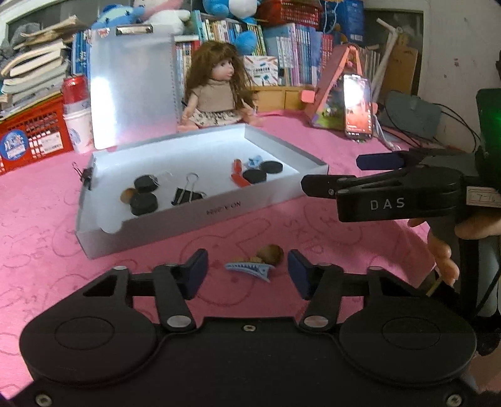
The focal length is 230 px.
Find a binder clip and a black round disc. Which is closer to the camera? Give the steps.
Binder clip: pixel (183, 195), depth ≈ 25.8 cm
Black round disc: pixel (253, 175), depth ≈ 31.6 cm
Depths: 25.8 < 31.6
Closer: binder clip
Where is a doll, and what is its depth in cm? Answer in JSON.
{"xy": [218, 96], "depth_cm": 53.7}
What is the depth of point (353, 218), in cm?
13.1
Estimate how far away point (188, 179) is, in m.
0.312
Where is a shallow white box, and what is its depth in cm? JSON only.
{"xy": [206, 153], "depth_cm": 39.3}
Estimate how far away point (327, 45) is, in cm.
69.9
